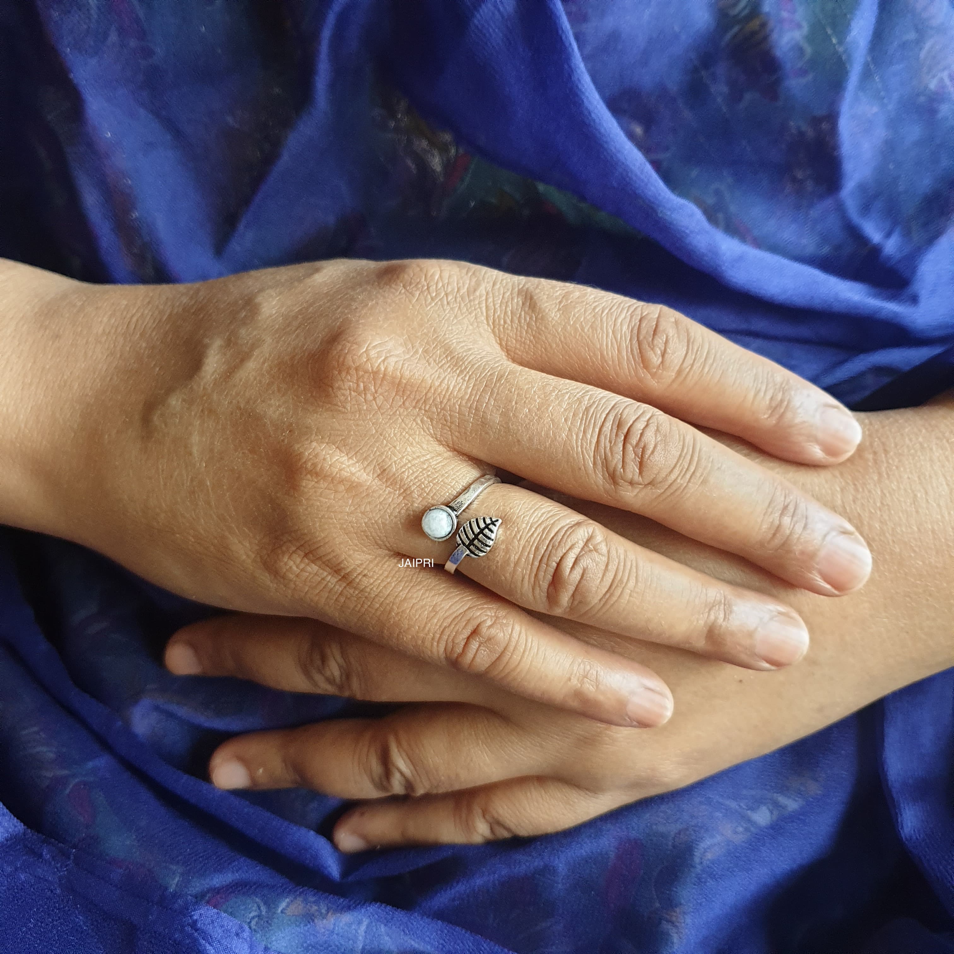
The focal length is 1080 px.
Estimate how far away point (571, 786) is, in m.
0.228
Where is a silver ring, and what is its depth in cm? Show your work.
Location: (451, 511)
Opposite edges: (425, 534), (498, 477)
Size in pixels = sqrt((498 - 425)**2 + (534 - 477)**2) = 93 px
True size ~ 1.7 cm
Depth = focal length * true size / size in pixels = 1080 * 1.7 / 93 = 19.7 cm
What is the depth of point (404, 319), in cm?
20.6
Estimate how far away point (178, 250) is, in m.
0.243
